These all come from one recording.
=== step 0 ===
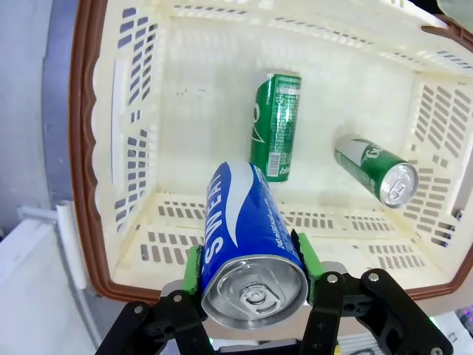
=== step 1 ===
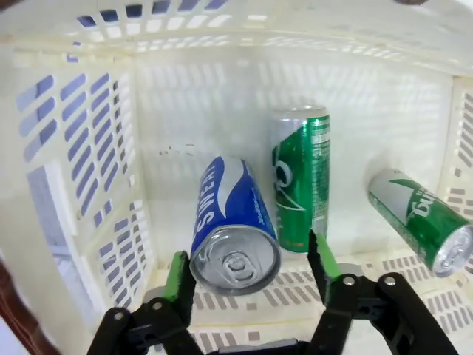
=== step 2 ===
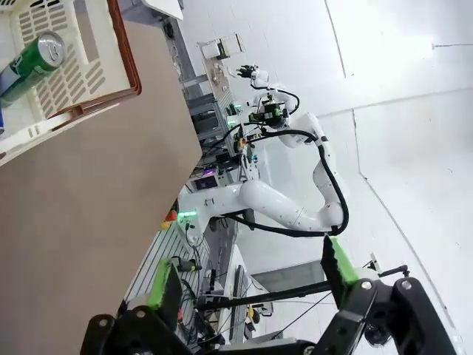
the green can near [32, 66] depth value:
206mm
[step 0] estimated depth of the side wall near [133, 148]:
249mm
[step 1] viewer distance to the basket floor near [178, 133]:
251mm
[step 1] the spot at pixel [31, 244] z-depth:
93mm
